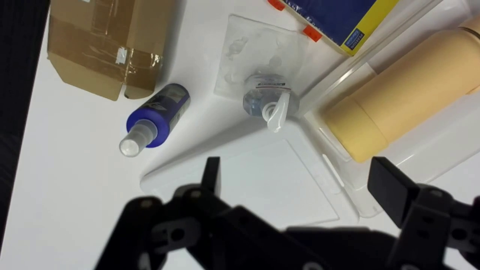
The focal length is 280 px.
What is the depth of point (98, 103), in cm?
45.7
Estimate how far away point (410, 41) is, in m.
0.411
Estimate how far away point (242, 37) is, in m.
0.413
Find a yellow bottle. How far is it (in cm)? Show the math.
Pixel: (434, 75)
Edge pixels: (397, 61), (431, 115)
Span in pixels = √((431 − 397)² + (115 − 61)²) = 64 px
Actual span ≈ 8.8 cm
Distance from the camera = focal length × actual span ÷ span in pixels = 280 × 8.8 ÷ 64 = 38.5 cm
